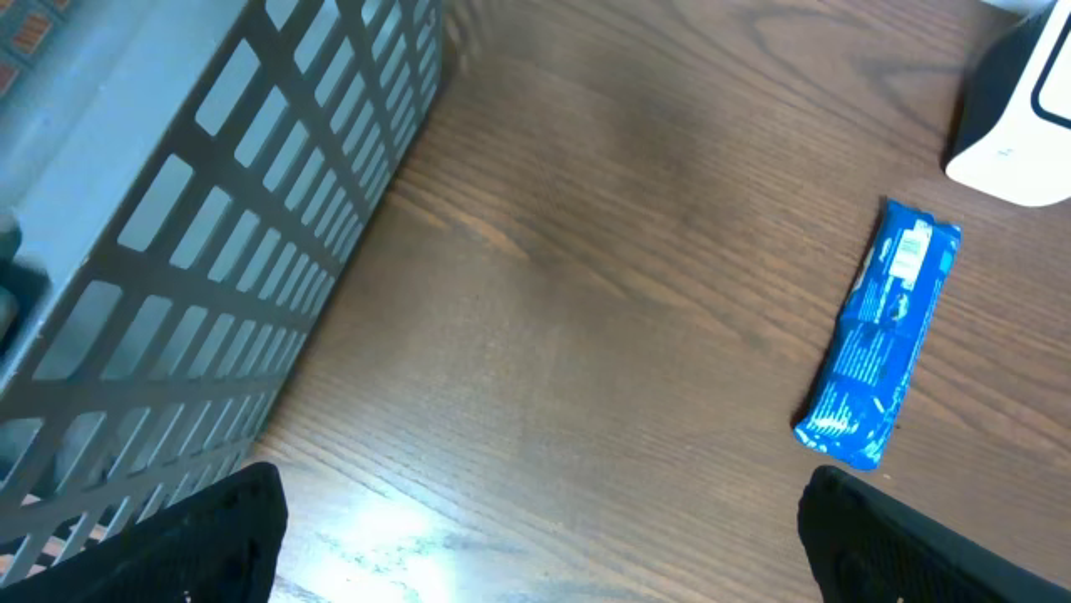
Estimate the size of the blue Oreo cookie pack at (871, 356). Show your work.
Physical span ≈ 18.3 cm
Endpoints: (833, 455), (928, 215)
Span in pixels = √((928 - 833)² + (455 - 215)²) = 258 px
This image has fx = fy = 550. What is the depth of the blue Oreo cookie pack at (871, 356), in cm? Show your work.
Distance from the camera = focal length × physical span / span in pixels = 550 × 18.3 / 258 = 39.0 cm
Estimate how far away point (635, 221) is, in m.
0.396
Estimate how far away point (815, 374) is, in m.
0.389
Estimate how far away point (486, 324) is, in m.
0.376
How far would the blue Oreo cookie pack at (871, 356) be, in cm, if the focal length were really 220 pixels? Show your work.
Distance from the camera = focal length × physical span / span in pixels = 220 × 18.3 / 258 = 15.6 cm
